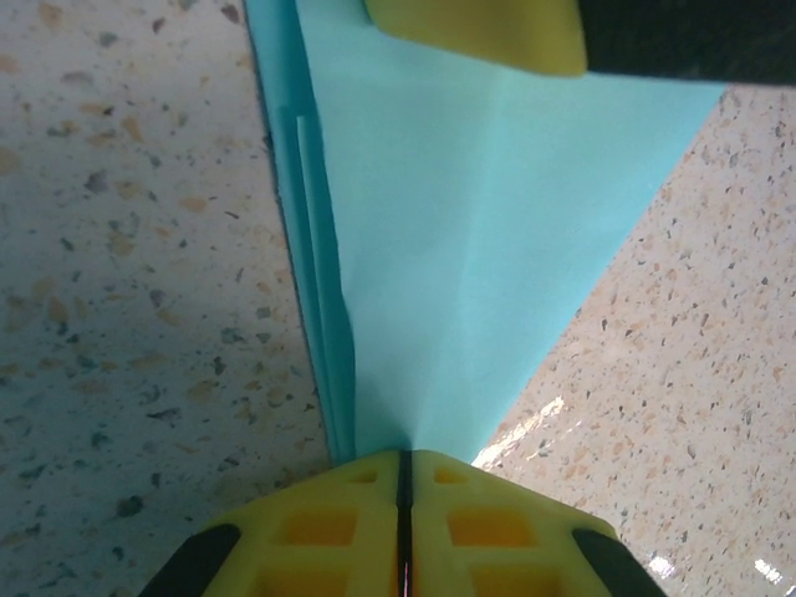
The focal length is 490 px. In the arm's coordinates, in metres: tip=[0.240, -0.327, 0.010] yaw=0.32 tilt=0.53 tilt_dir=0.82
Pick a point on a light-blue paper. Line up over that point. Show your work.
Light-blue paper: at (463, 193)
Where the gripper would land: (400, 471)
Gap right in the image ≈ 0.010 m
Gap up in the image ≈ 0.053 m
Image right, in the arm's axes = (cos(yaw), sin(yaw)) = (cos(0.32), sin(0.32)) = (0.949, 0.315)
Image up, in the arm's axes = (-sin(yaw), cos(yaw)) = (-0.315, 0.949)
Move = gap right · image right + gap up · image up = 0.010 · (0.949, 0.315) + 0.053 · (-0.315, 0.949) = (-0.007, 0.053) m
Goal = tip + move = (0.240, -0.327) + (-0.007, 0.053) = (0.233, -0.274) m
Length of the move = √((-0.007)² + 0.053²) = 0.053 m
Lined up to begin with (within 0.02 m)? 0.053 ≥ 0.02, so no
